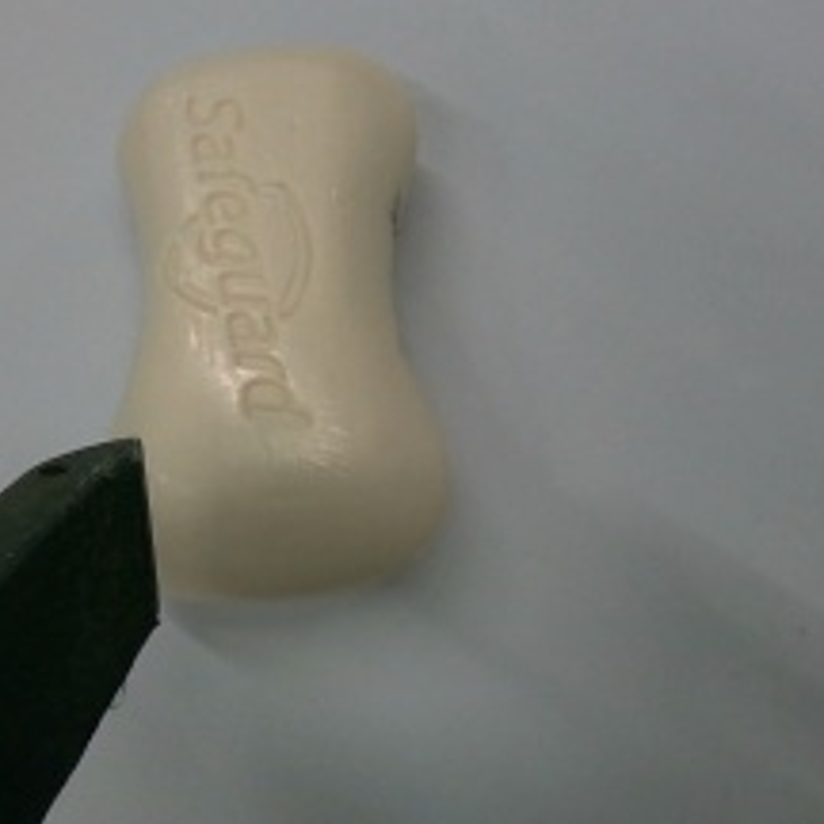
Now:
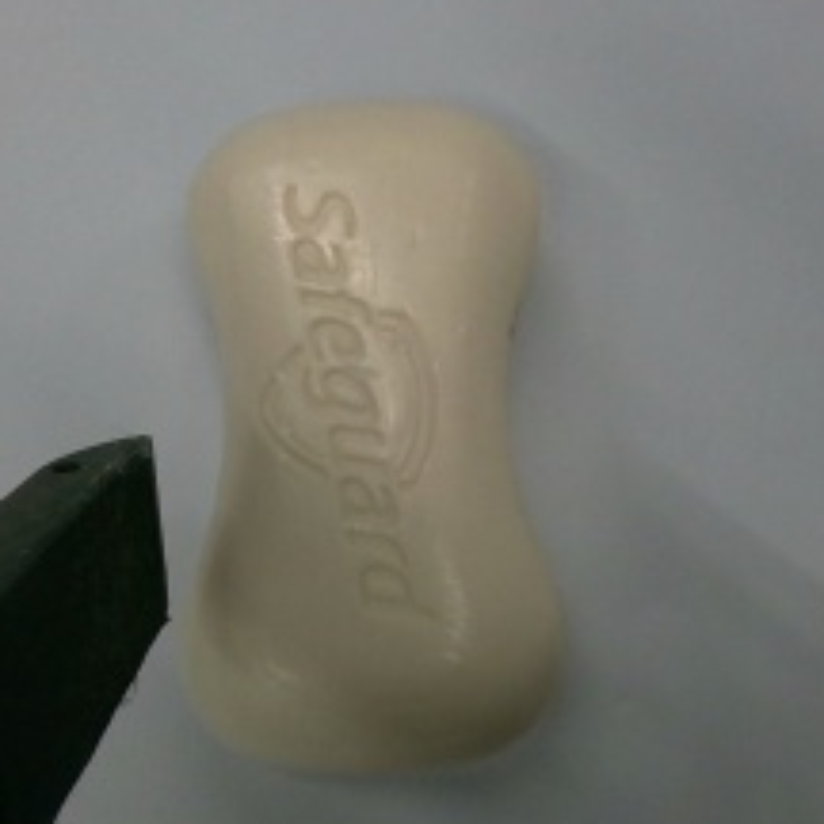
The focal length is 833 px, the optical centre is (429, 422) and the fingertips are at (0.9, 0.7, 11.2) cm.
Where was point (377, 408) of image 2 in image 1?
[260, 257]
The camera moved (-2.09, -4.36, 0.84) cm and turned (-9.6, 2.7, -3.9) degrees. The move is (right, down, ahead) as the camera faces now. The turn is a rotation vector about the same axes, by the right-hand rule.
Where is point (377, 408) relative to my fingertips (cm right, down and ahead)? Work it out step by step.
In image 1: (260, 257)
Lens distortion: small
With the camera's turn undone = (260, 257) rotated by (9.6, -2.7, 3.9) degrees = (226, 89)
Parallax in y = 89 − 408 = -319 px
Pixels from centre = 89 − 422 = -333 px
Depth = (focal length × move down − pixels from centre × move ahead) ÷ parallax = (833 × (-4.36) − (-333) × 0.84) ÷ (-319) = (-3631.88 − (-279.72)) ÷ (-319) = -3352.16 ÷ (-319) = 10.5 cm
Right of the camera = (x − centre x) × depth ÷ focal length = (377 − 429) × 10.5 ÷ 833 = -0.7 cm
Down from the camera = (y − centre y) × depth ÷ focal length = (408 − 422) × 10.5 ÷ 833 = -0.2 cm
Offset = (right, down, depth) − fingertips = (-0.7, -0.2, 10.5) − (0.9, 0.7, 11.2) = (-1.6, -0.9, -0.7) cm
Would closing now pinch that exact spot? maybe
